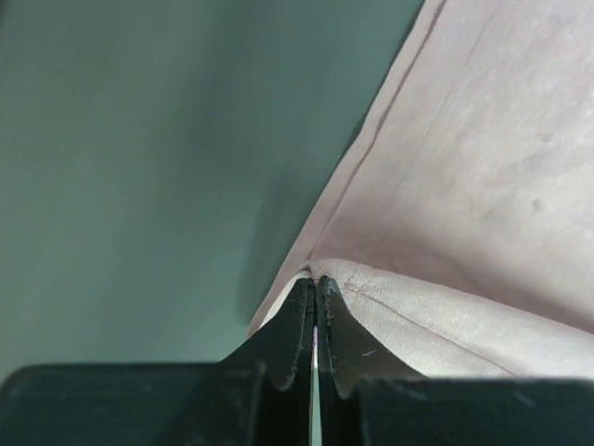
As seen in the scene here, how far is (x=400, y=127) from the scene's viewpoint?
0.18 metres

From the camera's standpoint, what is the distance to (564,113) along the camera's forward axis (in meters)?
0.19

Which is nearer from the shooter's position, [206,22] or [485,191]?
[206,22]

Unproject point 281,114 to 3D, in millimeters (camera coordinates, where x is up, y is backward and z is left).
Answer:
(44, -179, 6)

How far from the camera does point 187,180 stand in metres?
0.19

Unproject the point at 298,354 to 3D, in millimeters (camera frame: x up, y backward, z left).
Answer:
(-25, -83, 0)

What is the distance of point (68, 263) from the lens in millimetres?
195

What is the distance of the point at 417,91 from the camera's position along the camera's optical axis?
179 mm

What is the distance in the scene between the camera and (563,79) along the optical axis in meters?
0.18

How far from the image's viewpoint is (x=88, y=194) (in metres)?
0.18

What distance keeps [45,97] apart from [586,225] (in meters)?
0.25

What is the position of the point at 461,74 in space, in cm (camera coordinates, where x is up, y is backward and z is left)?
(6.1, -17.8, -6.8)

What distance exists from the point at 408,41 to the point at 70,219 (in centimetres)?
15.8

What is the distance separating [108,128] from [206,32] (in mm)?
54

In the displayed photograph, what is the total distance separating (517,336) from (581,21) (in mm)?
143

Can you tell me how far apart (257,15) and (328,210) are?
0.08 metres

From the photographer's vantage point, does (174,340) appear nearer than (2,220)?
No

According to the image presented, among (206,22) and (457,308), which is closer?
(206,22)

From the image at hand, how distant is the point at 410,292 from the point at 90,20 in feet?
0.56

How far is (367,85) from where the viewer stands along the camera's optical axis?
0.18 meters

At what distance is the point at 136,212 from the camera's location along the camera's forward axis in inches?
7.44

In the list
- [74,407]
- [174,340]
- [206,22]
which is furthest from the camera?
[174,340]

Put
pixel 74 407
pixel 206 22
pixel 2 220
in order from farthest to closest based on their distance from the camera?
pixel 2 220
pixel 206 22
pixel 74 407
